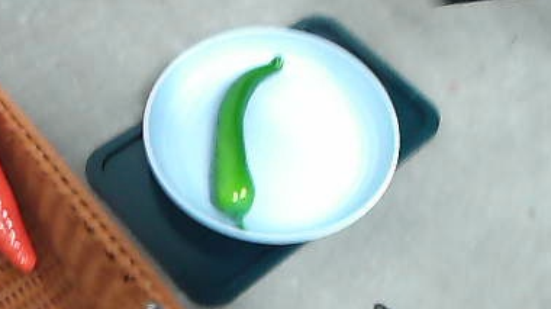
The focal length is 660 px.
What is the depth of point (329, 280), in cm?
48.9
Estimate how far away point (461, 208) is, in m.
0.529
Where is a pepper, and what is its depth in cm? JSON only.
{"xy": [232, 183], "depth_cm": 49.4}
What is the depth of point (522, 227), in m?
0.526
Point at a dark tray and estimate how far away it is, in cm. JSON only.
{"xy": [213, 266], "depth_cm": 48.5}
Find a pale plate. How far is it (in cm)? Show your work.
Position in the image: (319, 122)
Edge pixels: (144, 135), (398, 135)
Apparent span = 398 − 144 = 254 px
Physical span ≈ 20.5 cm
Depth = focal length × physical span / apparent span = 660 × 20.5 / 254 = 53.3 cm
